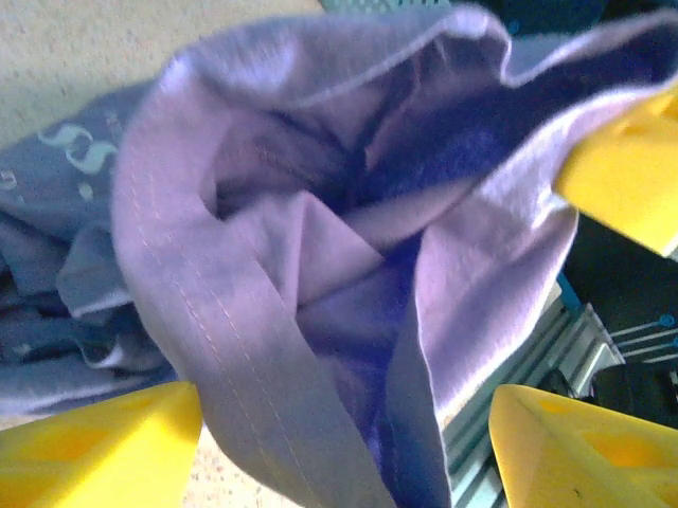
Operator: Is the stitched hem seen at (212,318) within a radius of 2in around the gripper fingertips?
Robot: yes
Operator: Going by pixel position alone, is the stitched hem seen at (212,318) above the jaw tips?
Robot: yes
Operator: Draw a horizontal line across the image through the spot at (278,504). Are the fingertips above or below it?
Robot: above
